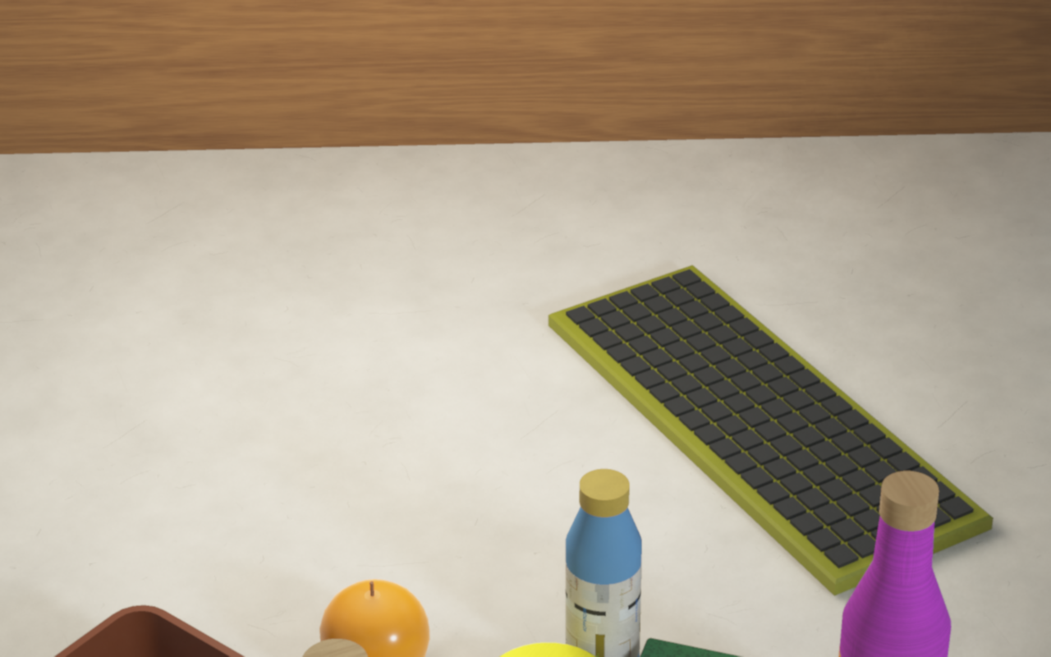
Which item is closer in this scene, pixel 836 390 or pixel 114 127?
pixel 836 390

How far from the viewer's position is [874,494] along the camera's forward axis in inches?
64.26

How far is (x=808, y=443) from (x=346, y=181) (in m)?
0.512

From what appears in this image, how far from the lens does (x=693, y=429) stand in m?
1.696

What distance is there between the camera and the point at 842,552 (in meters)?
1.584

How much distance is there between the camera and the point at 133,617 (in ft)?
4.902

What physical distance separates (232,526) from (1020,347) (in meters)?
0.597

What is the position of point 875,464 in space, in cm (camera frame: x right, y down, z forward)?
(23.8, 9.3, 165.9)

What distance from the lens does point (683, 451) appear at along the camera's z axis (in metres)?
1.694

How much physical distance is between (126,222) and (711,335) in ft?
1.622

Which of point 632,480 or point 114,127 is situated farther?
point 114,127

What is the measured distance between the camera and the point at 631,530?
1449 mm

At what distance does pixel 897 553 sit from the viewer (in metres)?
1.301

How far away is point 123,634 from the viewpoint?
1496 millimetres

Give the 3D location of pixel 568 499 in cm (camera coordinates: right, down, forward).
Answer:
(2.9, 11.6, 165.8)

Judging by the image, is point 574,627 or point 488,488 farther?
point 488,488

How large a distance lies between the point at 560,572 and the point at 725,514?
126 millimetres
